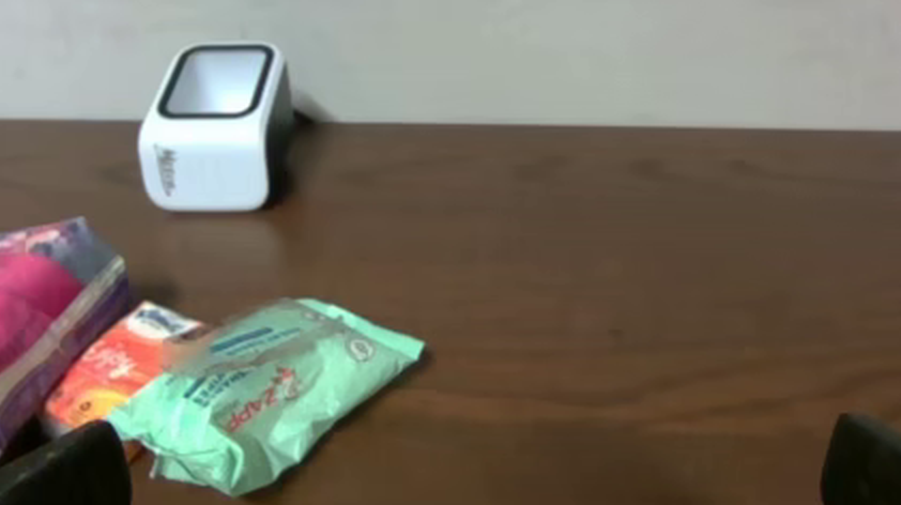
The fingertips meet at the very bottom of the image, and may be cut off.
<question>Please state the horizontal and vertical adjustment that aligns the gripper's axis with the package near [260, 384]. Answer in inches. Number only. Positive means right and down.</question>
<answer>-3.5, 4.3</answer>
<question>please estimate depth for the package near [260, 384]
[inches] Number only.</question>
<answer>11.6</answer>
